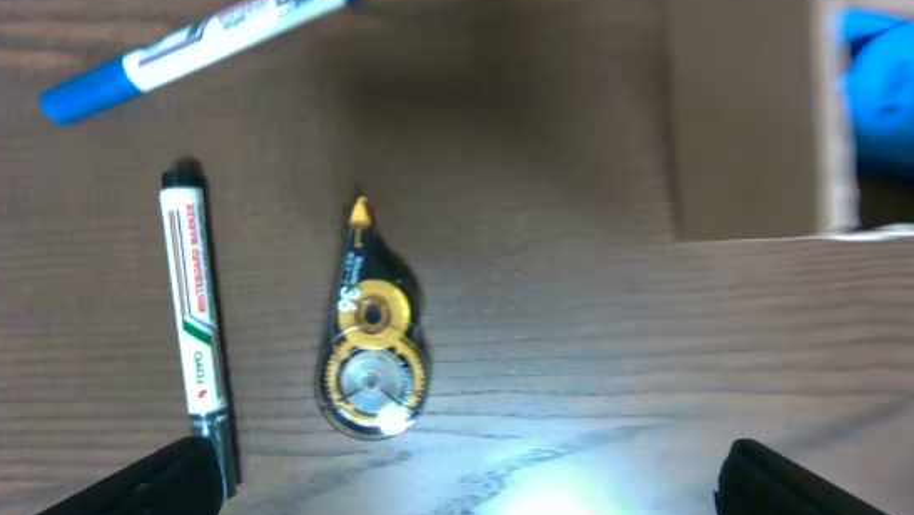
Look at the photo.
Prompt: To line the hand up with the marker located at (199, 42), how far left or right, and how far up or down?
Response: left: 11 cm, up: 6 cm

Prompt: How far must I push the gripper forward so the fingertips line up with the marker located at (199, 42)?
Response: about 17 cm

